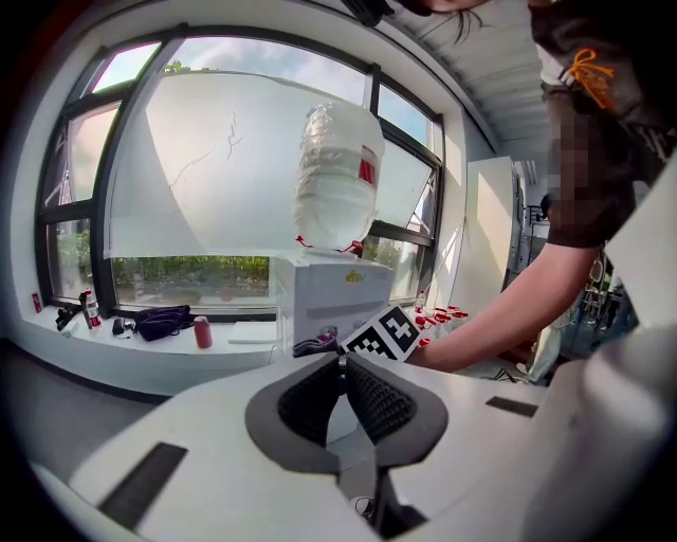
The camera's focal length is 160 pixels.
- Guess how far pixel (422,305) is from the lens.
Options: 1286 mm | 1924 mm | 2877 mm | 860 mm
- 1286 mm
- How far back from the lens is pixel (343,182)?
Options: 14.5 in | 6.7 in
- 14.5 in
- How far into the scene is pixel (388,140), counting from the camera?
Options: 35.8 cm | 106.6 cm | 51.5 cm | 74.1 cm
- 106.6 cm
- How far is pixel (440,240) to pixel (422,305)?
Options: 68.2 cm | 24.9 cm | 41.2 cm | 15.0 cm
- 68.2 cm
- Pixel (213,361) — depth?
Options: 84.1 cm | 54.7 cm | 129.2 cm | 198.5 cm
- 54.7 cm
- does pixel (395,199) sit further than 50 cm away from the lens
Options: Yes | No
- Yes
